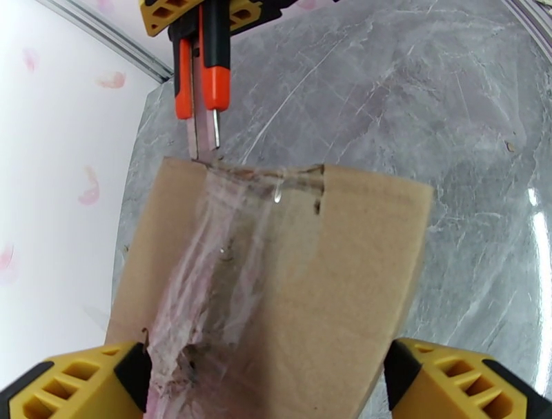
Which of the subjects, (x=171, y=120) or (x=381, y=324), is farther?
(x=171, y=120)

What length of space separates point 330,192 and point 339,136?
0.214m

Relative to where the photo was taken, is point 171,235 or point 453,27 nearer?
point 171,235

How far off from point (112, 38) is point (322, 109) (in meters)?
0.475

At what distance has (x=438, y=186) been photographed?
22.1cm

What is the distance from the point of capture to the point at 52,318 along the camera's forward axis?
0.316 m

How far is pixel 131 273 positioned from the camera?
5.45 inches

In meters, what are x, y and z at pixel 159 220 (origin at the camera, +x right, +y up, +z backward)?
(-0.054, -0.002, -0.136)

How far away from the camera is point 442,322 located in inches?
7.45

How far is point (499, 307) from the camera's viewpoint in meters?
0.165

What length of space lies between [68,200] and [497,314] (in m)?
0.561

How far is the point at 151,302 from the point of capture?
124 mm

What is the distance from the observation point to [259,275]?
3.83 inches

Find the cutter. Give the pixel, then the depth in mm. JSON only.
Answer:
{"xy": [208, 83], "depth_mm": 119}

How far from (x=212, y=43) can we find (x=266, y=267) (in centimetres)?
10.1

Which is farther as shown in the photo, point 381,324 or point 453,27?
point 453,27

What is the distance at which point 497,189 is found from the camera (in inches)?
7.44

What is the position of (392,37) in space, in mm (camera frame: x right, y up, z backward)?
(153, 222, -283)
